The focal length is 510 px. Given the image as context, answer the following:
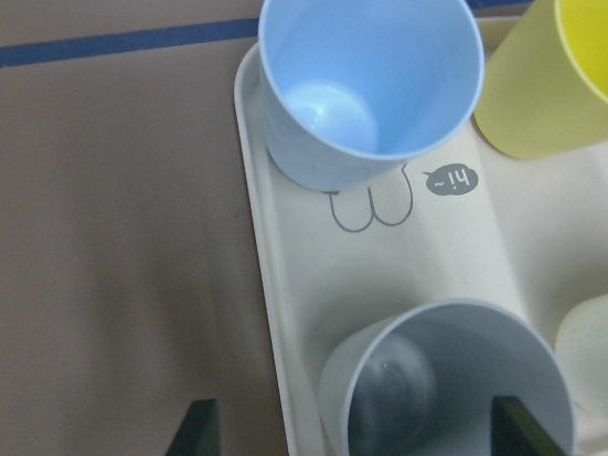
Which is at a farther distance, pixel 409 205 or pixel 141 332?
pixel 409 205

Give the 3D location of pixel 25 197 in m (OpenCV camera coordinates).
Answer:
(-0.119, -0.013, 0.221)

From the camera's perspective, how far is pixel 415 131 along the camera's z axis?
0.673ft

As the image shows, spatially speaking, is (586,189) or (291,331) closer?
(291,331)

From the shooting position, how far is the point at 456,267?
24.9 centimetres

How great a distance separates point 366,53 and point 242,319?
0.128 meters

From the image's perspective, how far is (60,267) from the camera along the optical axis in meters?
0.218

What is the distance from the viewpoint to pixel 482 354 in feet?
0.639

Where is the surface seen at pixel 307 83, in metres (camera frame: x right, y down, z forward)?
(0.002, -0.068, 0.242)

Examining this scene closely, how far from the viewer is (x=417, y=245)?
0.813ft

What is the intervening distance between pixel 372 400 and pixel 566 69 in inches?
6.13

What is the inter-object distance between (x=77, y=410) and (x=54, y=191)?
0.092m

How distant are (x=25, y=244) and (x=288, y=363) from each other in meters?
0.123

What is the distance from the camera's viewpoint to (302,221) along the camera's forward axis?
24.0 cm

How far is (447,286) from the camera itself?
0.808ft

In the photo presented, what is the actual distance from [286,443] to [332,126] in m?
0.146

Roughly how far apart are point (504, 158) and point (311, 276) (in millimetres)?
120

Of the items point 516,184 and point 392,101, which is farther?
point 516,184

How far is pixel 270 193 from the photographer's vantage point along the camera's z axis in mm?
239

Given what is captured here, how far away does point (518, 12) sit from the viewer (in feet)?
0.930

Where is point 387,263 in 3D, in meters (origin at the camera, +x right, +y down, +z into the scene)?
(0.040, 0.017, 0.243)
